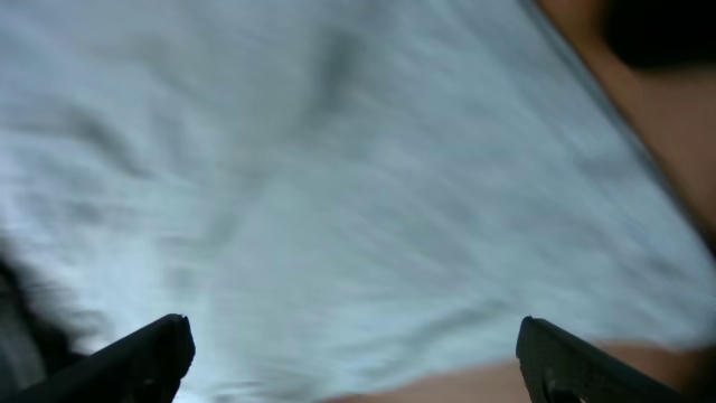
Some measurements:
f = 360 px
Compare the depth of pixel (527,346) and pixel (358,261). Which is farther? pixel (358,261)
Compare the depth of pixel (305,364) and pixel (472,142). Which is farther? pixel (305,364)
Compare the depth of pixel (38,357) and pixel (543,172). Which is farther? pixel (38,357)
